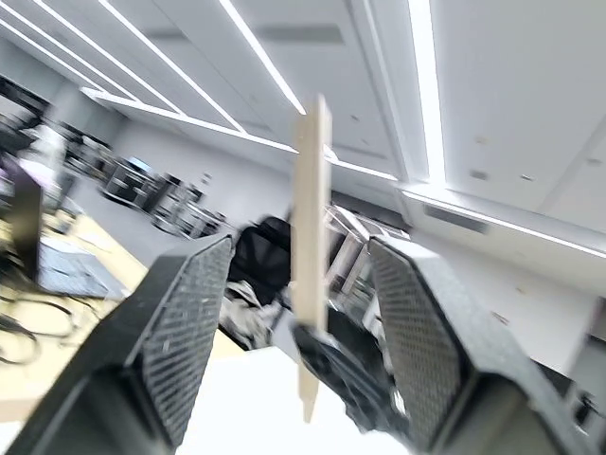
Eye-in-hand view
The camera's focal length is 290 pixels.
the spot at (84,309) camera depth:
691 millimeters.
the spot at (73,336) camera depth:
582 millimeters.
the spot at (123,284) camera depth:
947 millimeters.
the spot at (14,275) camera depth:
662 millimeters.
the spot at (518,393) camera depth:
47 millimeters.
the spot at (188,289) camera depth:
68 millimeters.
